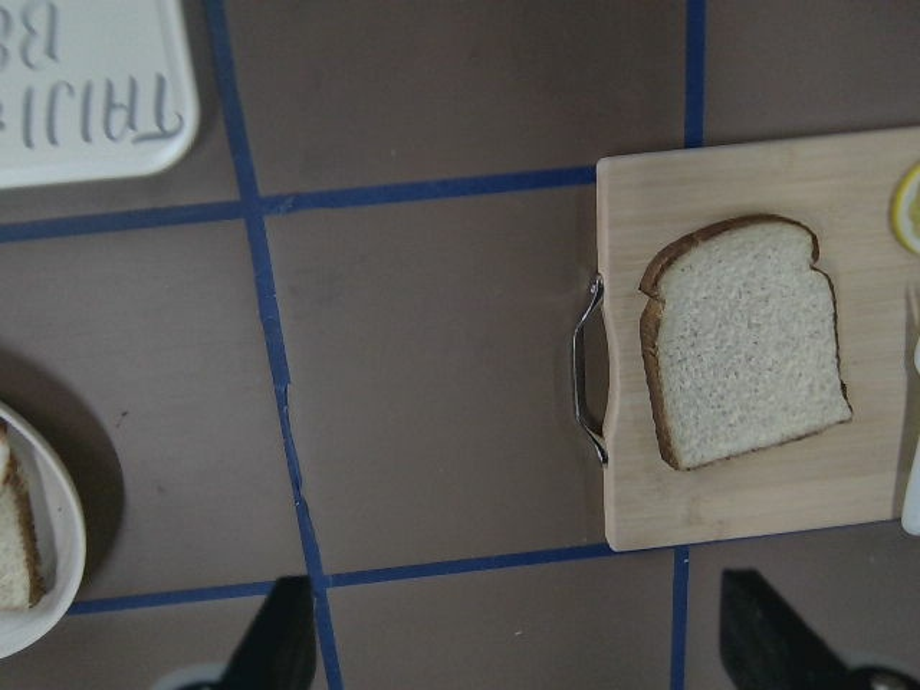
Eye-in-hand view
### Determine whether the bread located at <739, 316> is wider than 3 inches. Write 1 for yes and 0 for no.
1

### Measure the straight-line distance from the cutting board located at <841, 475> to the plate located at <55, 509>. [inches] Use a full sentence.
The vector from the cutting board located at <841, 475> to the plate located at <55, 509> has a length of 18.8 inches.

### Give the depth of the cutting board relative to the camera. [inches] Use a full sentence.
The camera sees the cutting board at a depth of 16.1 inches.

